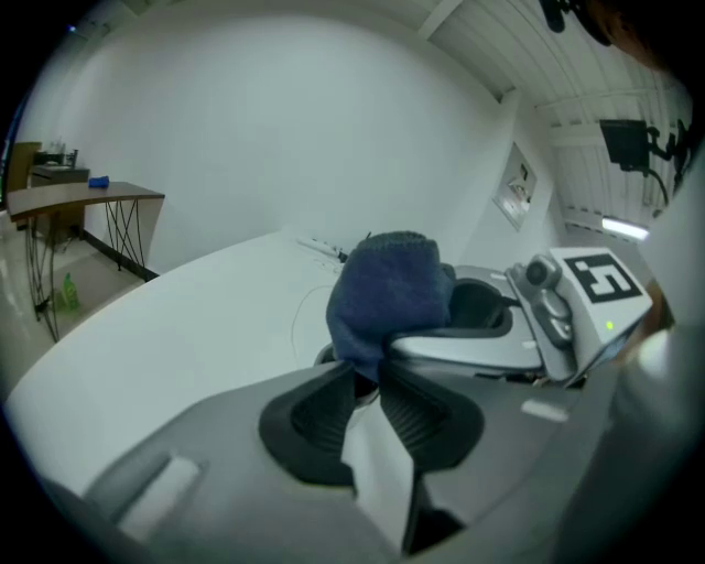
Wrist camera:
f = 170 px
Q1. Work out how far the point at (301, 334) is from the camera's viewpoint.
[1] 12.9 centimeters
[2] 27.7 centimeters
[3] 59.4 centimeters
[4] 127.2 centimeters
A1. [2] 27.7 centimeters

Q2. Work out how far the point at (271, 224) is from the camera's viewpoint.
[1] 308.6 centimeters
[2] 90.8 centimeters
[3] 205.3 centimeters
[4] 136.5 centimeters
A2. [2] 90.8 centimeters

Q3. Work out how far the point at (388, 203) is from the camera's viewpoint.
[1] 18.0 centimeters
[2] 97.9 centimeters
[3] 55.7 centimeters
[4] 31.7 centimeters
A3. [2] 97.9 centimeters

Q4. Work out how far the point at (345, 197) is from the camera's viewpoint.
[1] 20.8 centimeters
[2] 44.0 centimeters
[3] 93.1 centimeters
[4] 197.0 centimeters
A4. [3] 93.1 centimeters

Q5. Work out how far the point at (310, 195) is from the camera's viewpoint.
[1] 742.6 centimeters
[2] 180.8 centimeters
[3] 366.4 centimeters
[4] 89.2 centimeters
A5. [4] 89.2 centimeters

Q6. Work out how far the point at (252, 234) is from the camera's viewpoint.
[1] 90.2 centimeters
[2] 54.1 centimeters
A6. [1] 90.2 centimeters

